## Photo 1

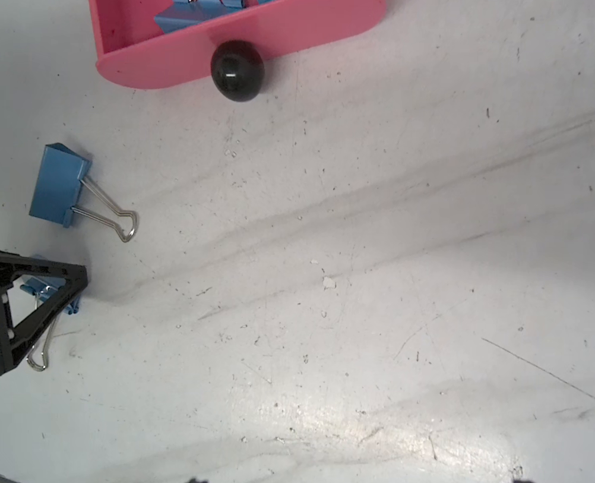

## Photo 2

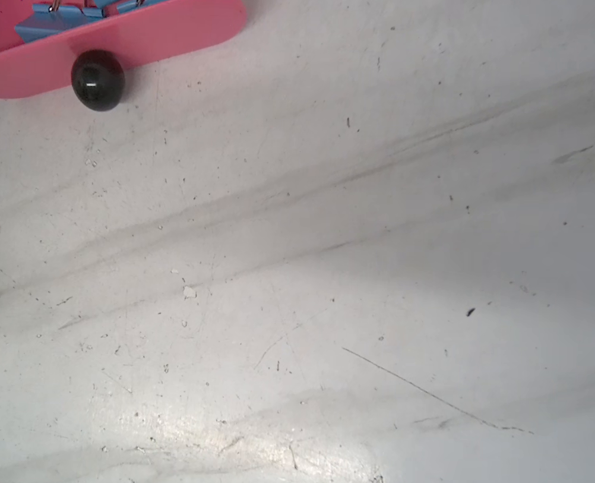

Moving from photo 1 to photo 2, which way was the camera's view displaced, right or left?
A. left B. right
B
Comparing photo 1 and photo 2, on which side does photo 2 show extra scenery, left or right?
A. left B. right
B
